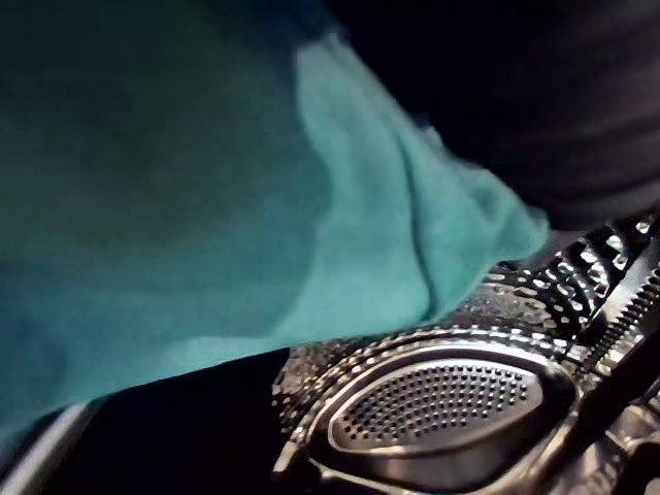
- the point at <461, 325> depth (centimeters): 45.9
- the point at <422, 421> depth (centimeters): 49.9
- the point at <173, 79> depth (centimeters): 4.0
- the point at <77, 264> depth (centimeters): 4.2
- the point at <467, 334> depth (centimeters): 45.8
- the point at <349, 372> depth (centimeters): 50.0
